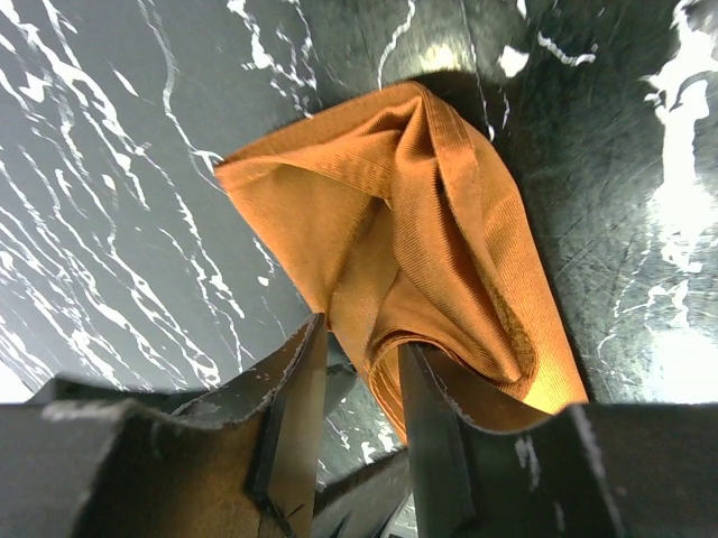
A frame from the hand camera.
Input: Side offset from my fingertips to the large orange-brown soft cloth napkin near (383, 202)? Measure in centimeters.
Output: Right 0.8 centimeters.
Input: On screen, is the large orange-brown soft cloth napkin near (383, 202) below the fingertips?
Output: No.
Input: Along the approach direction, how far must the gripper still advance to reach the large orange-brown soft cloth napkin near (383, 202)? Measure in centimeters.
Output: Approximately 2.4 centimeters.
